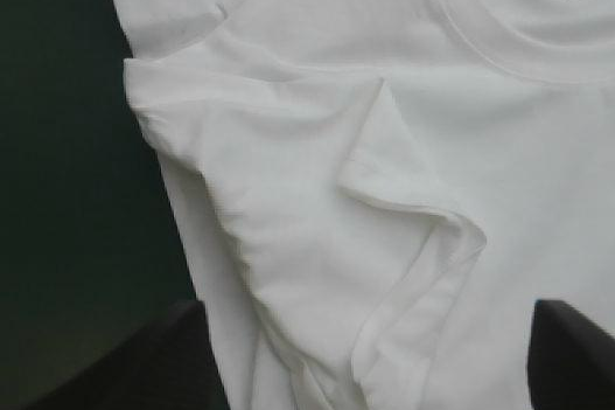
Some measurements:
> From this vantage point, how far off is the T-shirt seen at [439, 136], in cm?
31.0 centimeters
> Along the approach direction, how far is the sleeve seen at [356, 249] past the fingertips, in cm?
16.8 centimeters
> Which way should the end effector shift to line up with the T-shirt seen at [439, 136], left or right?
right
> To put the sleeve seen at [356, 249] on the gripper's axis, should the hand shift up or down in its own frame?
down
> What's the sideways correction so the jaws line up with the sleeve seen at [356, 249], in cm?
left: 0.6 centimeters
